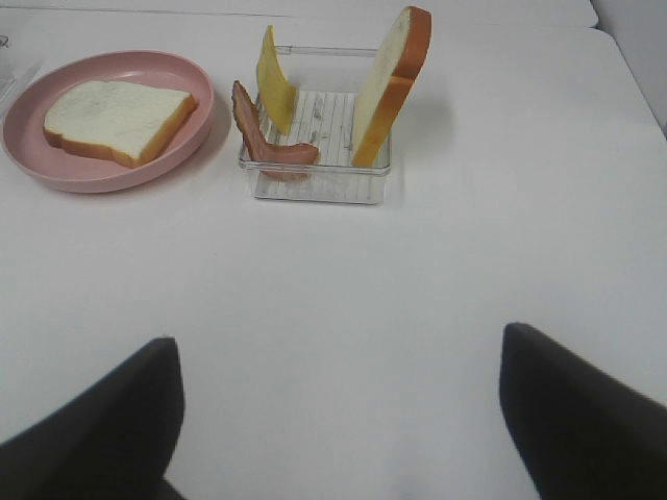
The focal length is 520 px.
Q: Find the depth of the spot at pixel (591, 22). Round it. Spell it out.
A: Sixty-eight centimetres.
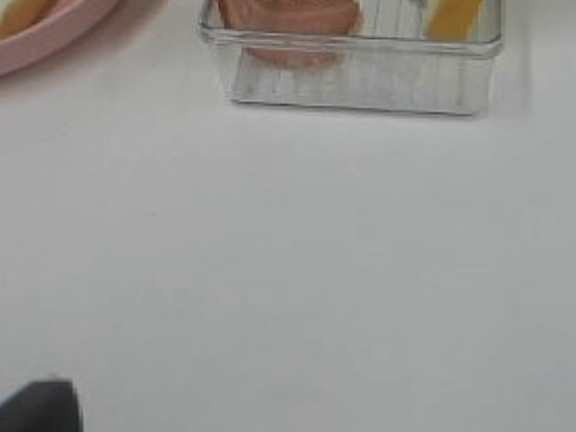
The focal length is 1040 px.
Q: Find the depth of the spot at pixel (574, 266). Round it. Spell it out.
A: Forty-two centimetres.
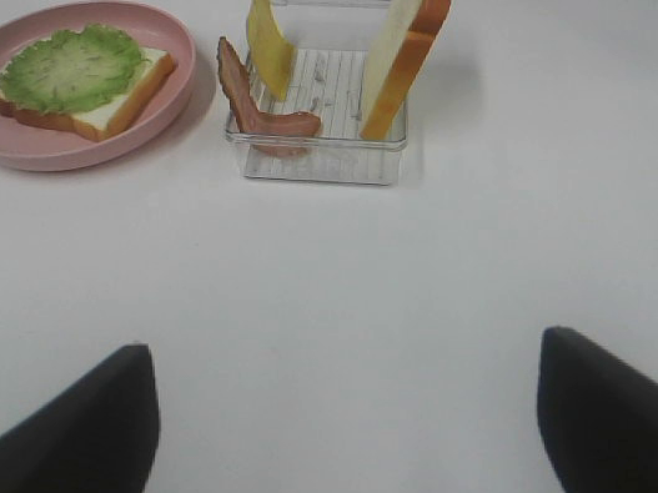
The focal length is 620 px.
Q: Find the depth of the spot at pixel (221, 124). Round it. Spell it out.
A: Fifty-two centimetres.
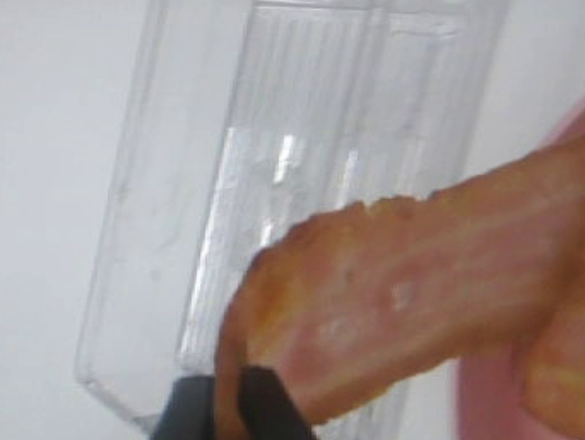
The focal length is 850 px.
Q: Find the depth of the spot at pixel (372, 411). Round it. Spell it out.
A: Thirty-two centimetres.
